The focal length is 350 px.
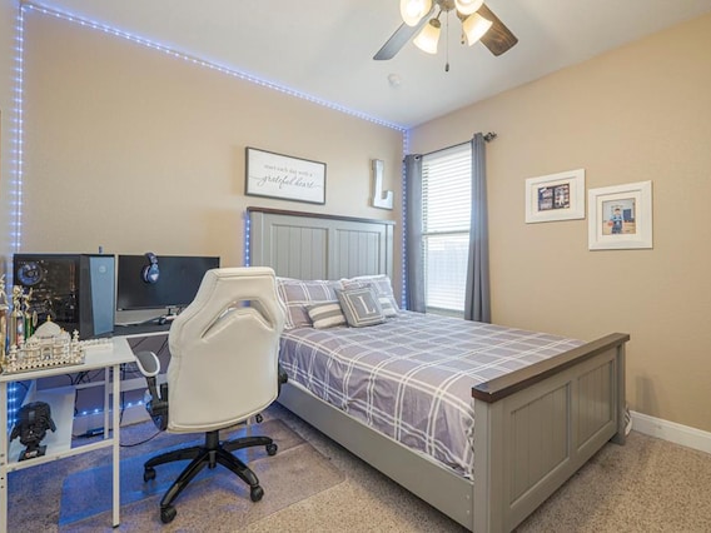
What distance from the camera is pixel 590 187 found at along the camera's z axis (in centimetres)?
281

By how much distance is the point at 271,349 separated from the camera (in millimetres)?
1874

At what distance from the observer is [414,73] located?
10.4ft

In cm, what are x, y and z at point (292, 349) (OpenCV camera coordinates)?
(-46, 61, 260)

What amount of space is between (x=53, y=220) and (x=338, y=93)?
8.63 feet

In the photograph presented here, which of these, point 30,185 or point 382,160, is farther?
point 382,160

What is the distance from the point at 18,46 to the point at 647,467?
4.77 metres

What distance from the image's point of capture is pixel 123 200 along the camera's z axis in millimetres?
2727

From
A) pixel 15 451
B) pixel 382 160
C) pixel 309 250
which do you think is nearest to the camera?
pixel 15 451

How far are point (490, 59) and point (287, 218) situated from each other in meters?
2.25

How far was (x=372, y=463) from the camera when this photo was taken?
6.13 ft

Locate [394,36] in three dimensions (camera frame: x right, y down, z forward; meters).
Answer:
(0.24, -1.38, 2.08)

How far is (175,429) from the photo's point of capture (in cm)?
165

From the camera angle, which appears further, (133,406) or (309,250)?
(309,250)

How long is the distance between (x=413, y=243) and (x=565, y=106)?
203 cm

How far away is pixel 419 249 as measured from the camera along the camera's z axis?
4229mm

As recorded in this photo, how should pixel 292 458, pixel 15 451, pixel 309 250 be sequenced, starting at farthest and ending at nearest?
1. pixel 309 250
2. pixel 292 458
3. pixel 15 451

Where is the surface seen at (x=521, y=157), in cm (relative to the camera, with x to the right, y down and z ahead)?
(158, -104, 327)

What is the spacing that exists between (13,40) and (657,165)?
14.5 feet

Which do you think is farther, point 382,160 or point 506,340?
point 382,160

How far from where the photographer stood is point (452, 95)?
352cm

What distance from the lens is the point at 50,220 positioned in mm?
2488

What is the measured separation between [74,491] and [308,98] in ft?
11.7
